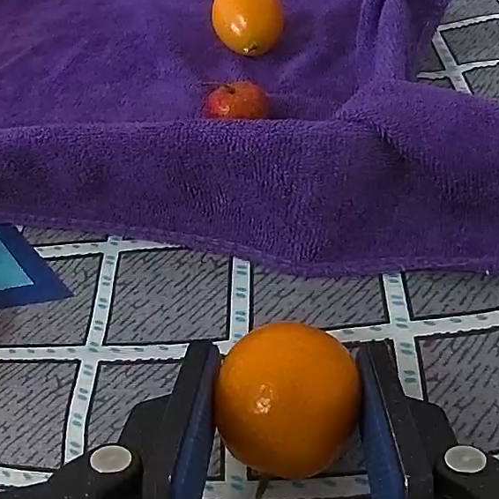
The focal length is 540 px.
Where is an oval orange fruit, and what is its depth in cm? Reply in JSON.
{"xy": [288, 383], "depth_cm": 9.9}
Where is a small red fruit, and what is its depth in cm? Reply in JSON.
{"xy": [230, 101], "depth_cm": 17.8}
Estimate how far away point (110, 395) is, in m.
0.132
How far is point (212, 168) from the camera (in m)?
0.147
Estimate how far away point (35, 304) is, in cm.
15.7
